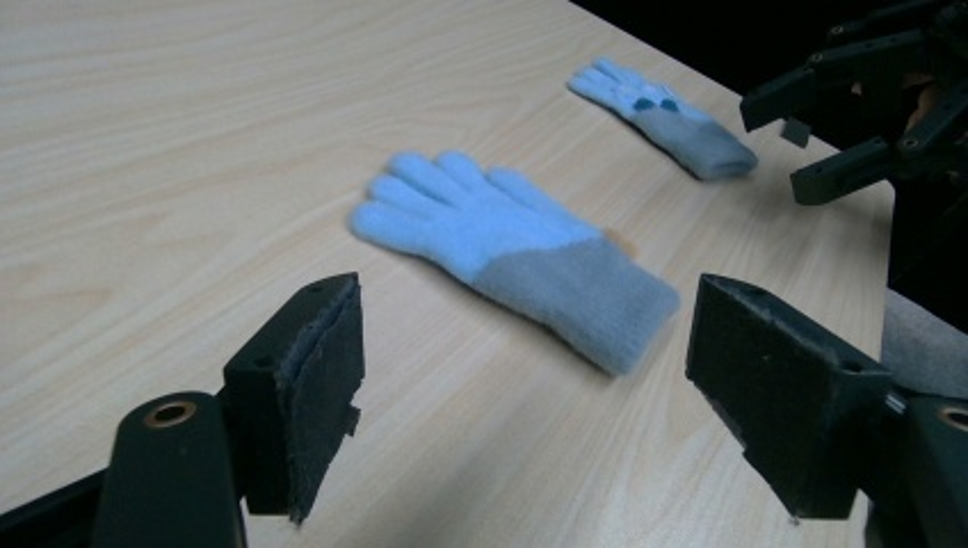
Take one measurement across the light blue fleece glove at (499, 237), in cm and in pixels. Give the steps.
Real size ≈ 13.1 cm
Edges: (382, 173), (660, 325)
Size in the image = √((660 − 382)² + (325 − 173)²) = 317 px
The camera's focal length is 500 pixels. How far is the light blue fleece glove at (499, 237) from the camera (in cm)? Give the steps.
Depth = focal length × real size / size in the image = 500 × 13.1 / 317 = 20.7 cm
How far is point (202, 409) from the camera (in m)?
0.06
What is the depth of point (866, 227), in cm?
31.8
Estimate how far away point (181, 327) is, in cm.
15.1
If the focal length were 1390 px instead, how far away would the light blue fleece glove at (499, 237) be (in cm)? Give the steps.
Depth = focal length × real size / size in the image = 1390 × 13.1 / 317 = 57.4 cm
